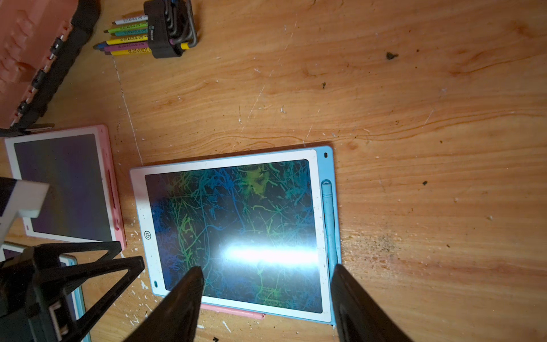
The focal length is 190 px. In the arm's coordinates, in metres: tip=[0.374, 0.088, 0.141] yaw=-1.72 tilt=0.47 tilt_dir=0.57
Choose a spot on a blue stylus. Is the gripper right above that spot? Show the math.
Blue stylus: pixel (329, 218)
Where the gripper would land: (304, 205)
Error right in the picture ≈ 0.026 m
Error up in the picture ≈ -0.011 m
Picture right, in the arm's axes = (cos(yaw), sin(yaw)) = (cos(-1.72), sin(-1.72)) = (-0.149, -0.989)
Picture up, in the arm's axes = (-sin(yaw), cos(yaw)) = (0.989, -0.149)
Move = error right · picture right + error up · picture up = 0.026 · (-0.149, -0.989) + (-0.011) · (0.989, -0.149) = (-0.015, -0.024) m
Target = tip + move = (0.374, 0.088) + (-0.015, -0.024) = (0.359, 0.064) m
Distance to move = √((-0.015)² + (-0.024)²) = 0.028 m
Lined up (within 0.02 m)? 0.028 ≥ 0.02, so no
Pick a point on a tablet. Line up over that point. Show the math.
Tablet: pixel (236, 222)
Where the gripper would land: (304, 205)
Error right in the picture ≈ -0.084 m
Error up in the picture ≈ -0.030 m
Picture right, in the arm's axes = (cos(yaw), sin(yaw)) = (cos(-1.72), sin(-1.72)) = (-0.149, -0.989)
Picture up, in the arm's axes = (-sin(yaw), cos(yaw)) = (0.989, -0.149)
Move = error right · picture right + error up · picture up = -0.084 · (-0.149, -0.989) + (-0.030) · (0.989, -0.149) = (-0.017, 0.088) m
Target = tip + move = (0.374, 0.088) + (-0.017, 0.088) = (0.357, 0.176) m
Distance to move = √((-0.017)² + 0.088²) = 0.090 m
Already lined up (within 0.02 m)? 0.090 ≥ 0.02, so no
